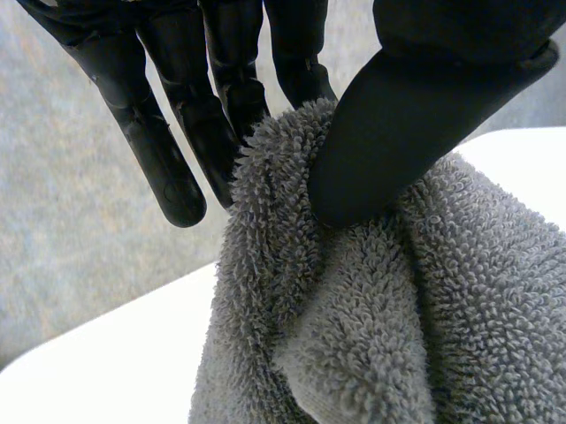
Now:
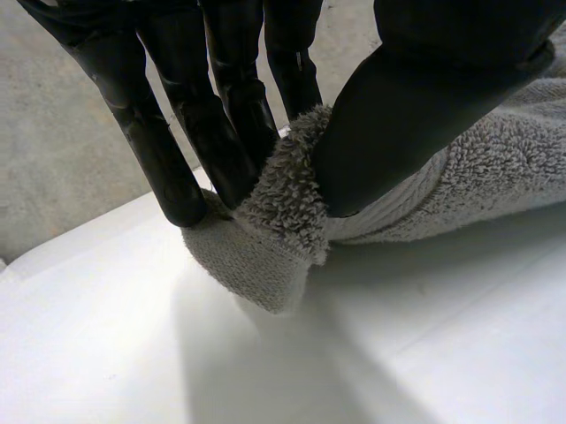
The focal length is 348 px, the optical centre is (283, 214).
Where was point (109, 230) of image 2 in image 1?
[111, 338]
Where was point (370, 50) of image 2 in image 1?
hidden
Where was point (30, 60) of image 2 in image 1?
[52, 177]
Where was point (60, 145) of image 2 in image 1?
[68, 251]
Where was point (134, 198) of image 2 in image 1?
[135, 298]
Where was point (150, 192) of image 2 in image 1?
[149, 292]
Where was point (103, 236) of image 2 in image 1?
[106, 346]
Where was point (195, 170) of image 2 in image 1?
[193, 272]
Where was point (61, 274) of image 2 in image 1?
[65, 393]
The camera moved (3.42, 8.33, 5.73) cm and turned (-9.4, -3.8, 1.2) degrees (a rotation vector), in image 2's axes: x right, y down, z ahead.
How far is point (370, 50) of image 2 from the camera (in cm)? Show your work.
In image 1: hidden, so can't triangulate
Depth ~ 69.1 cm
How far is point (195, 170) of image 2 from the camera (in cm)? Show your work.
In image 1: (193, 272)
Lens distortion: small
Corrected for the turn = (193, 272) rotated by (9.4, 3.8, -1.2) degrees = (219, 216)
Shift in y = 216 - 170 = 46 px
Pixels from centre = 216 - 214 = 2 px
Depth = (focal length * move down - pixels from centre * move ahead) / shift = (348 * 8.33 - 2 * 5.73) / 46 = (2898.84 - 11.46) / 46 = 2887.38 / 46 = 62.8 cm
